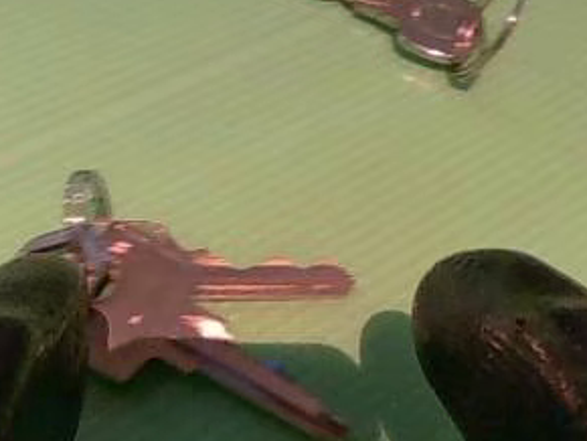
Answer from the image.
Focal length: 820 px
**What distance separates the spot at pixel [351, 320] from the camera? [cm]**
13.9 cm.

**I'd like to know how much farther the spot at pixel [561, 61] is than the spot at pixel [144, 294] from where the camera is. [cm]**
5.4 cm.

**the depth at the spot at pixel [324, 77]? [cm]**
17.3 cm.

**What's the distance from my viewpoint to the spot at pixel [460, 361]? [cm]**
9.4 cm.

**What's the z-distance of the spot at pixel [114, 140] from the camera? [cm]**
15.4 cm.

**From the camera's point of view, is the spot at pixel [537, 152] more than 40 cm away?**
No.

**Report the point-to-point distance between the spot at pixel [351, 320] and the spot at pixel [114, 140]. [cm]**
5.6 cm.

